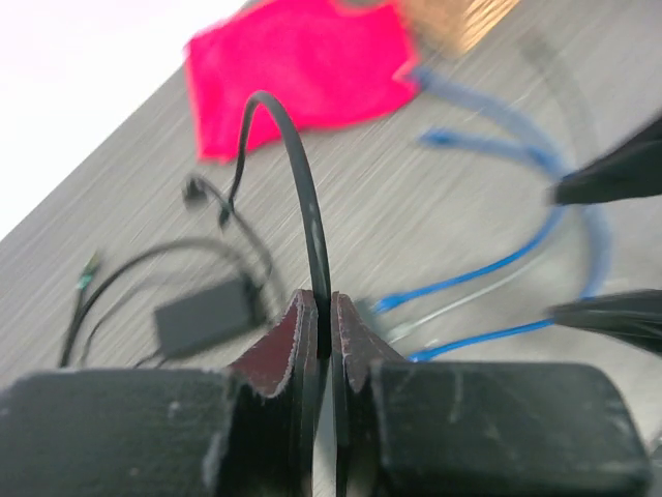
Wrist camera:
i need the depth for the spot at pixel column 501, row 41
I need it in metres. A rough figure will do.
0.49 m.

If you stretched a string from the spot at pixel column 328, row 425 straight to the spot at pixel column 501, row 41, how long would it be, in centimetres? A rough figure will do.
49 cm.

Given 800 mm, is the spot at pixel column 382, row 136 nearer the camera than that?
Yes.

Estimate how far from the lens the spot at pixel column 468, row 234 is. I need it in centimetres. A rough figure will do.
43 cm.

